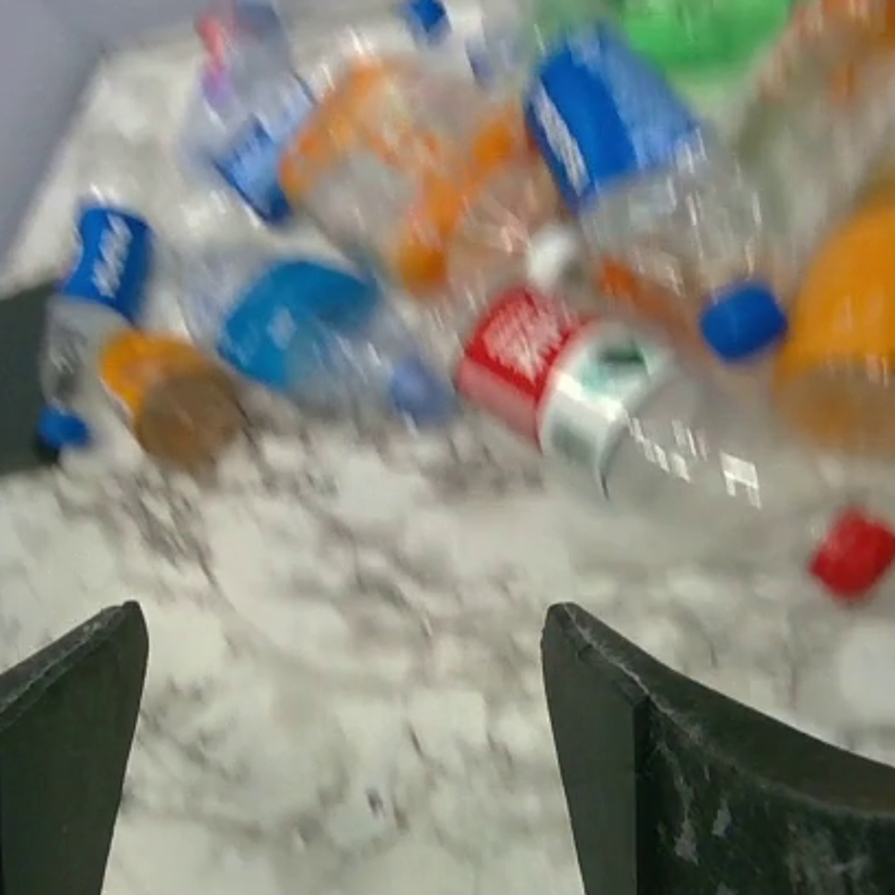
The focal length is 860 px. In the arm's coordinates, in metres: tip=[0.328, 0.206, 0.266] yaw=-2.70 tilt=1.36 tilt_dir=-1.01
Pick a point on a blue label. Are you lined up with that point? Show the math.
Blue label: pixel (609, 121)
Where the gripper would land if it went straight down: (662, 795)
Offset right in the image ≈ 0.041 m, after correcting for the viewing angle (in raw pixels, the point is left of the landing spot)
Offset up in the image ≈ 0.265 m
Image right, in the arm's axes = (cos(yaw), sin(yaw)) = (cos(-2.70), sin(-2.70)) = (-0.904, -0.427)
Image up, in the arm's axes = (-sin(yaw), cos(yaw)) = (0.427, -0.904)
Move = offset right × image right + offset up × image up = 0.041 × (-0.904, -0.427) + 0.265 × (0.427, -0.904) = (0.076, -0.257) m
Goal = tip + move = (0.328, 0.206) + (0.076, -0.257) = (0.404, -0.051) m
Length of the move = √(0.076² + (-0.257)²) = 0.268 m
Lined up (within 0.02 m)? 0.268 ≥ 0.02, so no
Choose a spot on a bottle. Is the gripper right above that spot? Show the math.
Bottle: pixel (889, 296)
Where the gripper would land if it went straight down: (662, 795)
Offset right in the image ≈ 0.121 m
Offset up in the image ≈ 0.154 m
Image right, in the arm's axes = (cos(yaw), sin(yaw)) = (cos(-2.70), sin(-2.70)) = (-0.904, -0.427)
Image up, in the arm's axes = (-sin(yaw), cos(yaw)) = (0.427, -0.904)
Move = offset right × image right + offset up × image up = 0.121 × (-0.904, -0.427) + 0.154 × (0.427, -0.904) = (-0.044, -0.191) m
Goal = tip + move = (0.328, 0.206) + (-0.044, -0.191) = (0.284, 0.015) m
Length of the move = √((-0.044)² + (-0.191)²) = 0.196 m
Lined up (within 0.02 m)? 0.196 ≥ 0.02, so no
